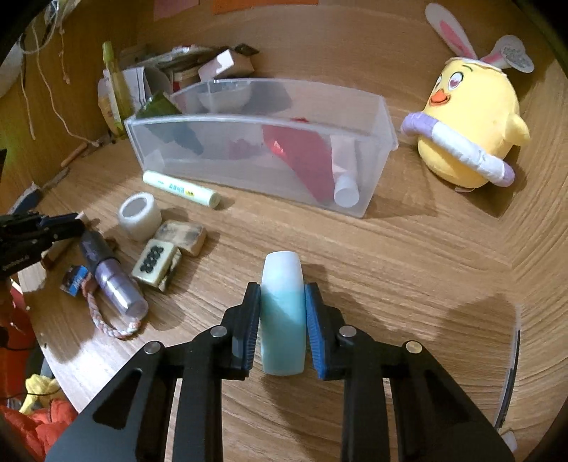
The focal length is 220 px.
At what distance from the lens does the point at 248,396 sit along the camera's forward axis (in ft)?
0.310

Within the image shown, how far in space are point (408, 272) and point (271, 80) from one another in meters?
0.273

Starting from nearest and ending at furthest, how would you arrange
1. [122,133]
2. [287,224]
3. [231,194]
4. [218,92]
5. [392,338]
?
[392,338]
[287,224]
[231,194]
[218,92]
[122,133]

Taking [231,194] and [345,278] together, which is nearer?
[345,278]

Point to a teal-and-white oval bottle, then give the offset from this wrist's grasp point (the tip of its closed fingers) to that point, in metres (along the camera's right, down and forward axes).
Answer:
(283, 320), offset (0.001, 0.004, -0.029)

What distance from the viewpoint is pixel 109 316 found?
0.118 m

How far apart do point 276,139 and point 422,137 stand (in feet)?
0.585

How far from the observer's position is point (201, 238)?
0.156m

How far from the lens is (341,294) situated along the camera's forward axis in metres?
0.135

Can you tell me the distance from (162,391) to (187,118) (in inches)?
7.14

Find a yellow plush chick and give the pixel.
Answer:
[472,124]

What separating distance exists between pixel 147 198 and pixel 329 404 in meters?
0.201

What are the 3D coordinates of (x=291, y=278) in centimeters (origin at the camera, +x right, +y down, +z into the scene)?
(0.6, 2.2, 11.2)

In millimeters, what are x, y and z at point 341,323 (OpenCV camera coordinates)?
(25, 36, 82)

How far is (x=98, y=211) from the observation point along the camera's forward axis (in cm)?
19.1

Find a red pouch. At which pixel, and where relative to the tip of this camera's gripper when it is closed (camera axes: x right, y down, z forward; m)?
(302,156), offset (0.015, -0.093, 0.021)

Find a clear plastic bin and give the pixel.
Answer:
(249, 156)

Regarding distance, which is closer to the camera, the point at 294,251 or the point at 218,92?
the point at 294,251

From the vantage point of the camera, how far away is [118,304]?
4.14 inches

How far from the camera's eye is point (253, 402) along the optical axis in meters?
0.093

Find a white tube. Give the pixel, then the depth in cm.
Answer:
(346, 178), 15.2 cm

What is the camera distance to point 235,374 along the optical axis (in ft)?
0.200
